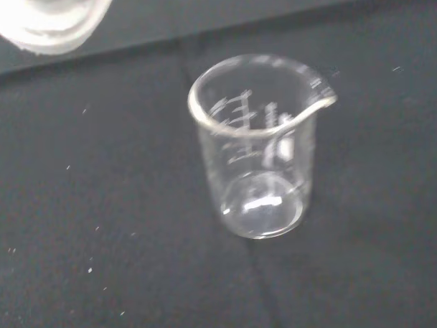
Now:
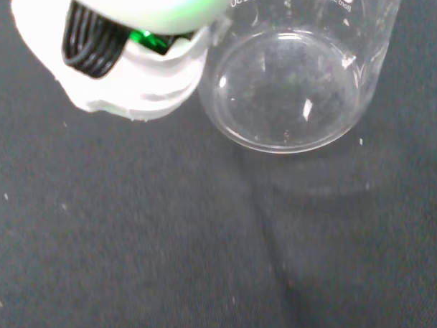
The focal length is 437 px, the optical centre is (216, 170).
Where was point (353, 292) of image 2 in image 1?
[289, 281]
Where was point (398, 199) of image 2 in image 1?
[318, 230]
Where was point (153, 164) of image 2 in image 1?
[180, 208]
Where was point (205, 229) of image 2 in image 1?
[211, 248]
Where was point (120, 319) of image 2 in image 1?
[168, 296]
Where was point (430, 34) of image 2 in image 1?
[353, 118]
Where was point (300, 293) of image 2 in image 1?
[262, 282]
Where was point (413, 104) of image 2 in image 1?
[334, 169]
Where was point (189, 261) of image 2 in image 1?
[203, 266]
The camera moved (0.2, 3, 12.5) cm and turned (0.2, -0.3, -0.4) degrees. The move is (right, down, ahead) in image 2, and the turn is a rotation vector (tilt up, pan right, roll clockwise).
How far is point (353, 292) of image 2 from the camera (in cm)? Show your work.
Same point in image 1: (289, 281)
Lens distortion: small
With the camera's turn undone = (289, 281) rotated by (-0.2, 0.3, 0.4) degrees = (291, 283)
Shift in x = 291 - 353 = -62 px
Pixels from centre = 291 - 216 = 75 px
Depth = (focal length * move right - pixels from centre * move ahead) / shift = (437 * 0.2 - 75 * 12.5) / (-62) = (87.4 - 937.5) / (-62) = -850.1 / (-62) = 13.7 cm
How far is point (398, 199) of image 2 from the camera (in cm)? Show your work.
Same point in image 1: (318, 230)
Lens distortion: small
With the camera's turn undone = (318, 230) rotated by (-0.2, 0.3, 0.4) degrees = (320, 232)
Shift in x = 320 - 398 = -78 px
Pixels from centre = 320 - 216 = 104 px
Depth = (focal length * move right - pixels from centre * move ahead) / shift = (437 * 0.2 - 104 * 12.5) / (-78) = (87.4 - 1300) / (-78) = -1212.6 / (-78) = 15.5 cm
